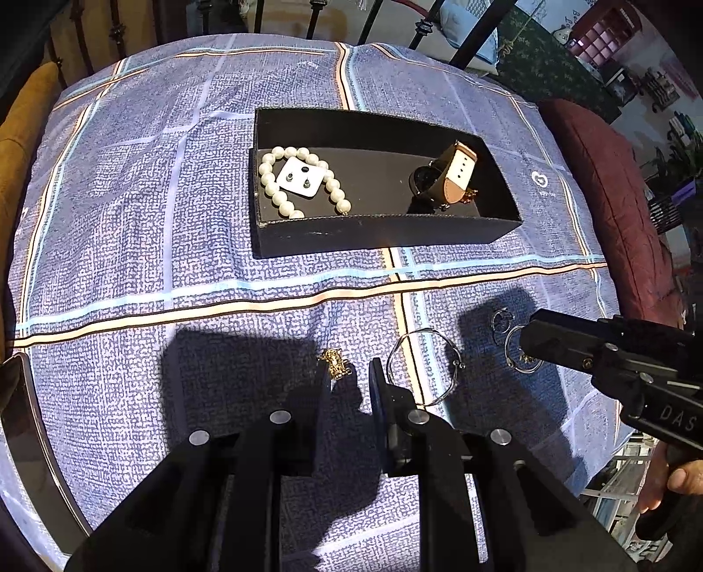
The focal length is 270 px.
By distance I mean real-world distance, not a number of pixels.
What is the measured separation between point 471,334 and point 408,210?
104mm

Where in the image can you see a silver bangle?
(456, 366)

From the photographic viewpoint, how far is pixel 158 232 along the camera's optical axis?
13.7 cm

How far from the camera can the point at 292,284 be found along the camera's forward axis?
15.7 centimetres

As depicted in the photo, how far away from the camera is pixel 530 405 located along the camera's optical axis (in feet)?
0.564

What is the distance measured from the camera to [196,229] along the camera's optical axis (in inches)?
5.73

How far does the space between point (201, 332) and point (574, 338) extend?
0.187m

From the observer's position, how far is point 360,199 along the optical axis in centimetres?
18.6

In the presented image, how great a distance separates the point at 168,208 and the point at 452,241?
0.674 feet

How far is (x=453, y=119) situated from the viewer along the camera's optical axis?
251 mm

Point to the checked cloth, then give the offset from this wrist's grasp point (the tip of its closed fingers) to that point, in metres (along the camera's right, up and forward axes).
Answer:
(175,246), offset (-0.108, 0.066, 0.009)

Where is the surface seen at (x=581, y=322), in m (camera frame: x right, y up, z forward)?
(0.122, -0.014, 0.104)

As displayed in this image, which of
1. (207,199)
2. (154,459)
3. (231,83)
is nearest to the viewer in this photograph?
(154,459)

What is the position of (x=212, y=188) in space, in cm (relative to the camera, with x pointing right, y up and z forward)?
(-9.4, 7.4, 15.6)

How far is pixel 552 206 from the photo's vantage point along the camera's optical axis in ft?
0.858

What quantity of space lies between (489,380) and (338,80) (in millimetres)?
316

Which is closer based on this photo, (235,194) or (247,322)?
(247,322)

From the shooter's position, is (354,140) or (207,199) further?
(354,140)

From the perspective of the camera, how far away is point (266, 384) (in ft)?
0.442
